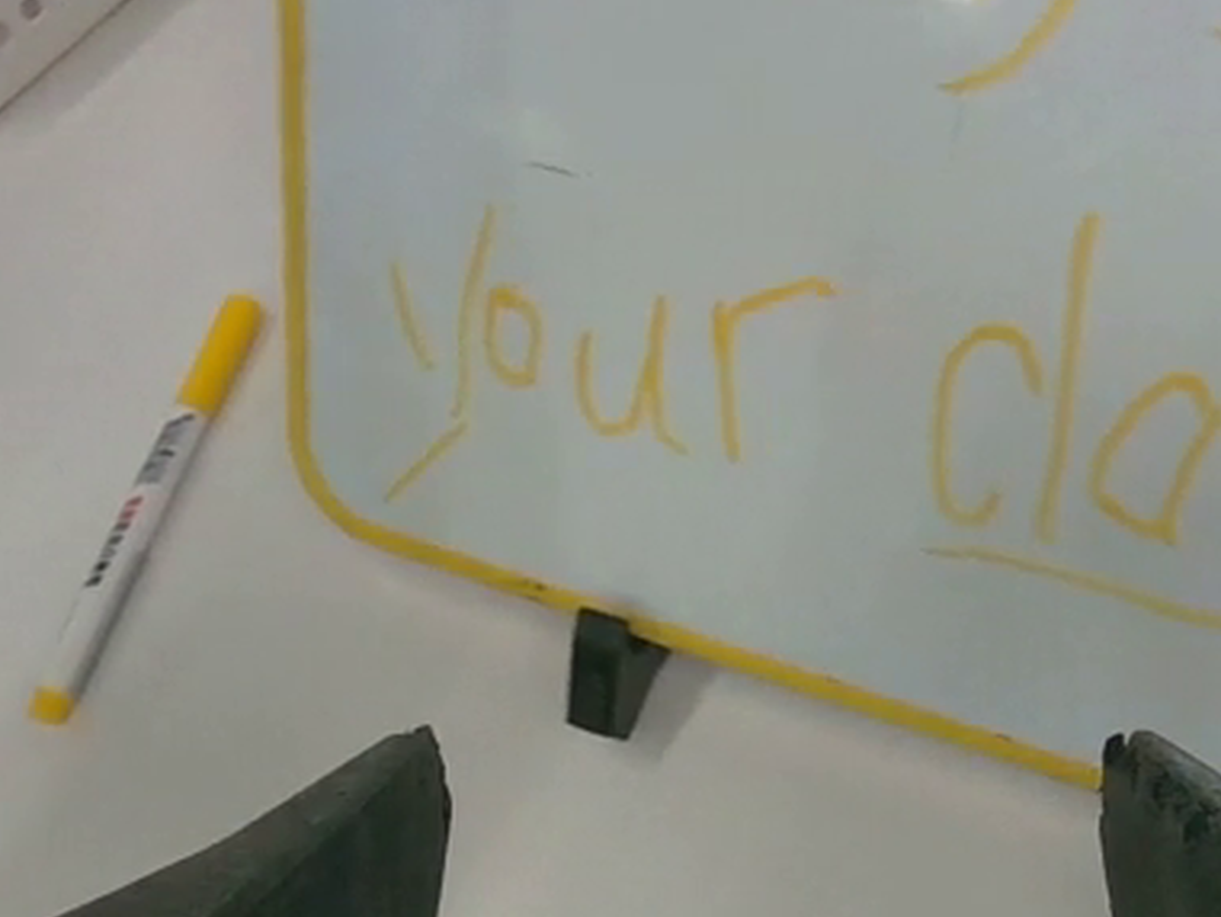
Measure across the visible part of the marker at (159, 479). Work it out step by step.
Physical span ≈ 14.0 cm
Opposite edges: (42, 718), (248, 298)
Apparent span = √((248 - 42)² + (718 - 298)²) = 468 px
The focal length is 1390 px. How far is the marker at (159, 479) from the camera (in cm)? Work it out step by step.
Distance = focal length × physical span / apparent span = 1390 × 14.0 / 468 = 41.6 cm
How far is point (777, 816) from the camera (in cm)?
34.5
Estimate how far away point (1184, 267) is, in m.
0.258
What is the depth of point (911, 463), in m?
0.297
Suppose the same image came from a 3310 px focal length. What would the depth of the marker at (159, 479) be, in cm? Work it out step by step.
Distance = focal length × physical span / apparent span = 3310 × 14.0 / 468 = 99.0 cm
